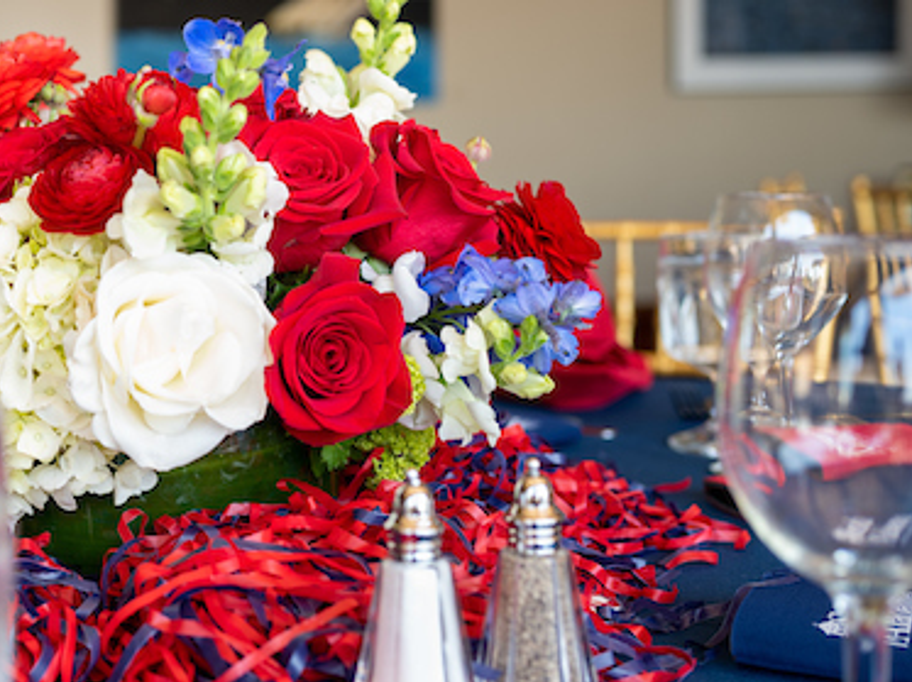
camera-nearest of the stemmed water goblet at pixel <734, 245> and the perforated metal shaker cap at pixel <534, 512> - the perforated metal shaker cap
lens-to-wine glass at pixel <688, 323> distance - 1.289 m
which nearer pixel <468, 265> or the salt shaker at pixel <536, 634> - the salt shaker at pixel <536, 634>
